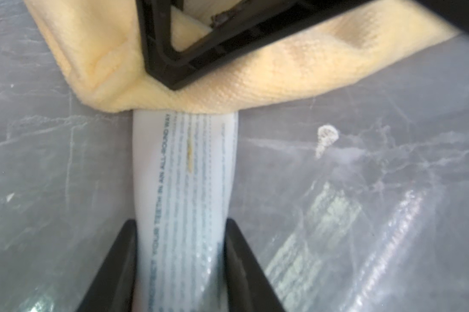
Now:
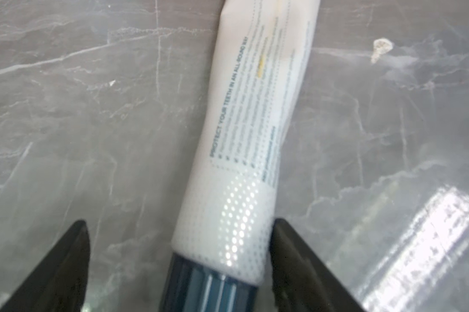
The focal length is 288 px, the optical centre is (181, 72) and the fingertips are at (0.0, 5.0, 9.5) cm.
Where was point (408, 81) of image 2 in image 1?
[355, 181]
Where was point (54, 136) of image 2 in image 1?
out of view
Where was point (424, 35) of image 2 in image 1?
[371, 119]
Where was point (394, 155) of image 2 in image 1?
[344, 284]
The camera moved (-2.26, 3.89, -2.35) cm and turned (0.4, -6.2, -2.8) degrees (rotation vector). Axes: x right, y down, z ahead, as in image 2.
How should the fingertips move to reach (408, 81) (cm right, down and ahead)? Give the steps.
Same point in image 1: (355, 181)
Lens distortion: small
With the camera's turn undone = (355, 181) rotated by (-0.4, 6.2, 2.8) degrees = (395, 201)
Shift in y = 201 − 81 = 120 px
Pixels from centre = 201 − 72 = 129 px
Depth = (focal length × move down − pixels from centre × move ahead) / shift = (288 × 3.89 − 129 × (-2.35)) / 120 = (1120.32 − (-303.15)) / 120 = 1423.47 / 120 = 11.9 cm
Right of the camera = (x − centre x) × depth / focal length = (408 − 181) × 11.9 / 288 = 9.4 cm
Down from the camera = (y − centre y) × depth / focal length = (81 − 72) × 11.9 / 288 = 0.4 cm
Offset = (right, down, depth) − fingertips = (9.4, 0.4, 11.9) − (0.0, 5.0, 9.5) = (9.4, -4.6, 2.4) cm
Between the fingers? no
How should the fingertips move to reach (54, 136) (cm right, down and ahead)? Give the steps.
Same point in image 1: out of view, so can't triangulate
Depth by eye ≈ 13.5 cm
Right of the camera ≈ -6.0 cm
Down from the camera ≈ 2.8 cm
Offset = (right, down, depth) − fingertips = (-6.0, 2.8, 13.5) − (0.0, 5.0, 9.5) = (-6.0, -2.2, 4.0) cm
Between the fingers? no
